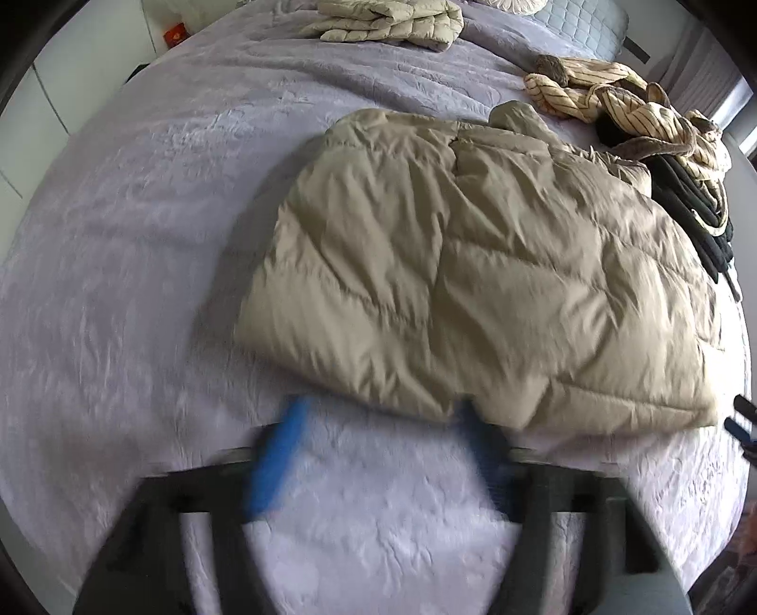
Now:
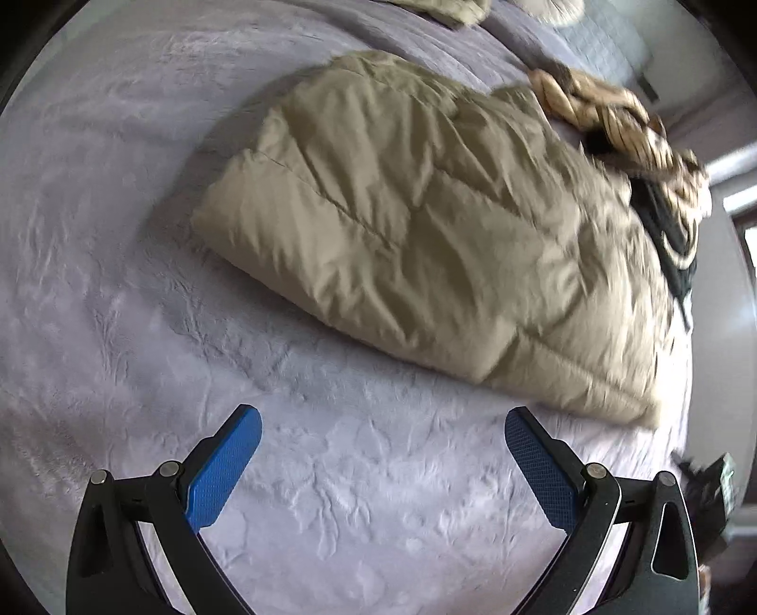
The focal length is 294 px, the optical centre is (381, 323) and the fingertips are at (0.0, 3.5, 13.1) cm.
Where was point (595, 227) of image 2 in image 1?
[619, 244]
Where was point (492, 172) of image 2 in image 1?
[501, 226]
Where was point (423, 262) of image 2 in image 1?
[448, 336]
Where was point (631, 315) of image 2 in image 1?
[669, 327]
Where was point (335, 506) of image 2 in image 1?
[398, 553]
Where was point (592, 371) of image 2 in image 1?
[633, 397]
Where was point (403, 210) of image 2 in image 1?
[422, 288]
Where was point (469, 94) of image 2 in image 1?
[467, 132]
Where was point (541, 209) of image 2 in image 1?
[558, 250]
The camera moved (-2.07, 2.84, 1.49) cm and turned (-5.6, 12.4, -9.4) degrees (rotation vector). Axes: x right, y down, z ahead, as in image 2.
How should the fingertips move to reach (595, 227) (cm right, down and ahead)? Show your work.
Same point in image 1: (619, 244)
Lens distortion: too large to triangulate
Depth ≈ 18.2 cm
Right of the camera ≈ 17.4 cm
Down from the camera ≈ -7.8 cm
From the fingertips = (right, down, depth) - fingertips = (17.4, -7.8, 18.2) - (0.0, 3.5, 13.1) = (17.4, -11.3, 5.1) cm
Would closing now pinch that exact spot? no
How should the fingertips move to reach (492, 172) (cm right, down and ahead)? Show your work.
Same point in image 1: (501, 226)
Lens distortion: too large to triangulate
Depth ≈ 15.7 cm
Right of the camera ≈ 6.9 cm
Down from the camera ≈ -9.5 cm
From the fingertips = (right, down, depth) - fingertips = (6.9, -9.5, 15.7) - (0.0, 3.5, 13.1) = (6.9, -13.0, 2.6) cm
Would closing now pinch that exact spot? no
